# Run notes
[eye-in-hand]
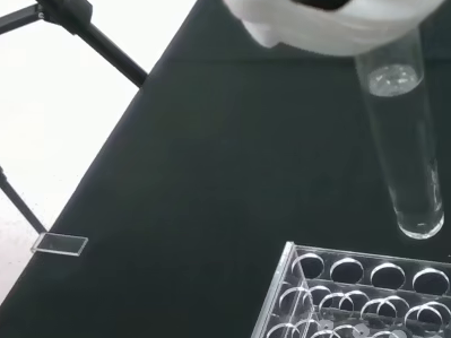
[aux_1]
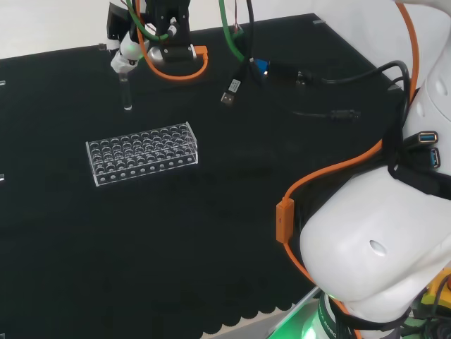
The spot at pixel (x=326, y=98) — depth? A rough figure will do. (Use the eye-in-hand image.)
62 cm.
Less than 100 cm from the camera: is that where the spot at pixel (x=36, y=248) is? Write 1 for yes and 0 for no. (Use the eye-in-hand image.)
1
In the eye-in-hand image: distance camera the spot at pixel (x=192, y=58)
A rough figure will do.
72 cm.
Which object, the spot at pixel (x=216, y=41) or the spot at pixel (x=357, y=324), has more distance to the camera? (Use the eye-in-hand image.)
The spot at pixel (x=216, y=41).
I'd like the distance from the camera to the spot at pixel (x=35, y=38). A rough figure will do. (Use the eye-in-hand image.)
226 cm.
